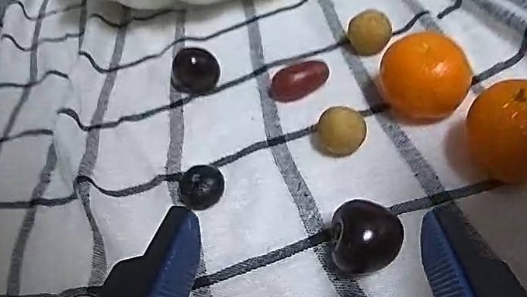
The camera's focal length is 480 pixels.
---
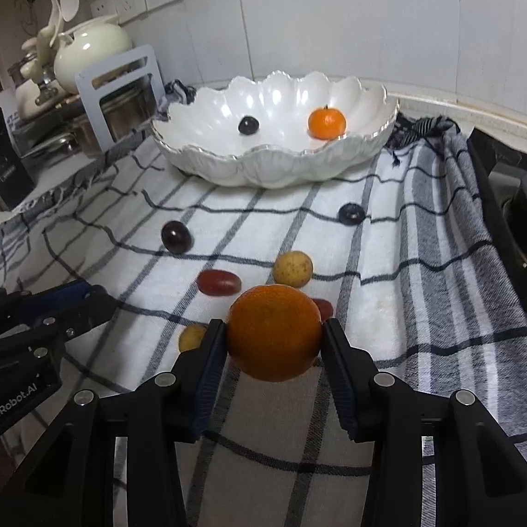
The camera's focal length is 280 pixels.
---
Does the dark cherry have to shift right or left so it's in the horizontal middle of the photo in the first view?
left
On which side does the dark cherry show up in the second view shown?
left
